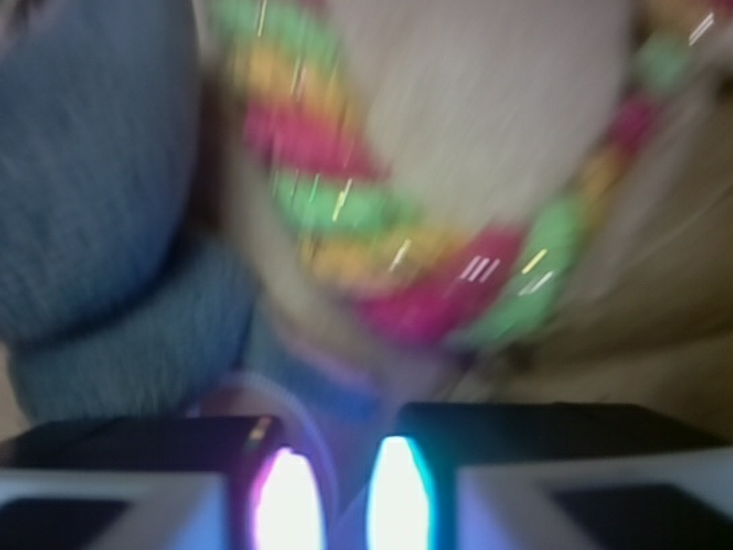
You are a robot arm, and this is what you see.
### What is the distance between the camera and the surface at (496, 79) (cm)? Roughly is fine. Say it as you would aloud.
seven centimetres

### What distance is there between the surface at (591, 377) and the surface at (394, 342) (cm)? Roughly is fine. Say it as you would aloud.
three centimetres

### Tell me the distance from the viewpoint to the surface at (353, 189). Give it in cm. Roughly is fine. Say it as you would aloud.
six centimetres

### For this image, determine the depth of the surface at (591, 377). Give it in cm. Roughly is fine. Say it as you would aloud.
seven centimetres

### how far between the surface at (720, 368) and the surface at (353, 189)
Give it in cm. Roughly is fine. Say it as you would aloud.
seven centimetres

